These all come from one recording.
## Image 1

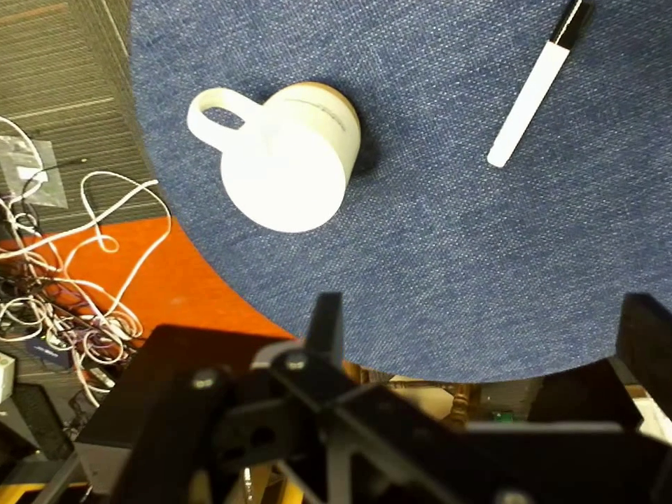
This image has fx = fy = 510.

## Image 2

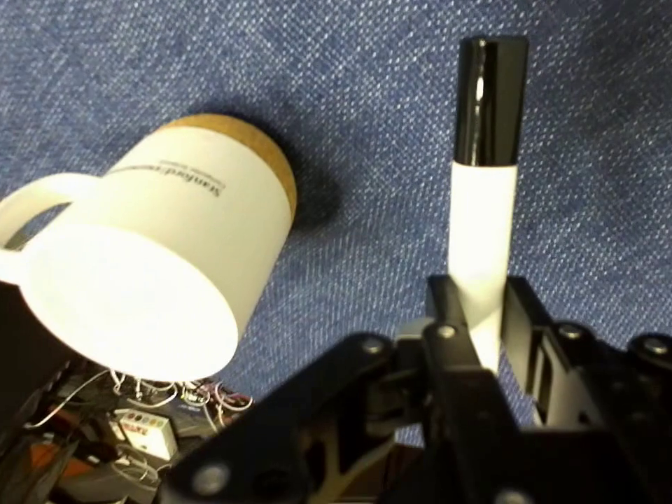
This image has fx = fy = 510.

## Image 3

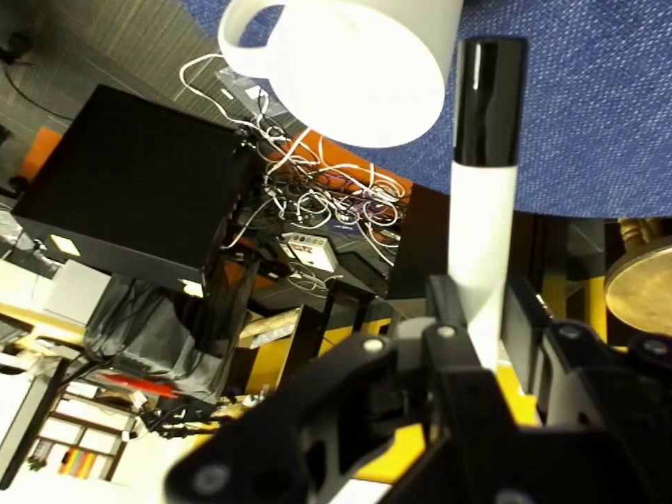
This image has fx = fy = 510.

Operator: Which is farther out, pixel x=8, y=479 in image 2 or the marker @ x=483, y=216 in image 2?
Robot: pixel x=8, y=479 in image 2
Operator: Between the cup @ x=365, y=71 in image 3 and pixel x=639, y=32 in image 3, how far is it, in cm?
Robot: 18.5
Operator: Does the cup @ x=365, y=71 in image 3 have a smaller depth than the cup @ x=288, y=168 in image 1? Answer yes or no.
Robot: Yes
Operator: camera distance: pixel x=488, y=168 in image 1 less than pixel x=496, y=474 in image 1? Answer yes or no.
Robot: No
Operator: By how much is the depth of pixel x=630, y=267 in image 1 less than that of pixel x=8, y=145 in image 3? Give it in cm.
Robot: 172.3
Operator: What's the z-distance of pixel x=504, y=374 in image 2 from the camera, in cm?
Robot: 36.6
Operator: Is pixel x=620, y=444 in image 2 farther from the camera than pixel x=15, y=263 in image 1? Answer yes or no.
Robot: No
